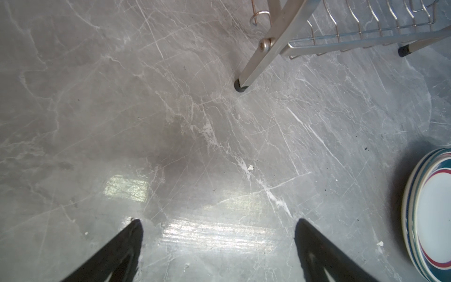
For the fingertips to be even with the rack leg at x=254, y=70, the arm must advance 9.8 centimetres.
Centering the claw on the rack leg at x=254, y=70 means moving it 3.4 centimetres to the right and 7.4 centimetres up.
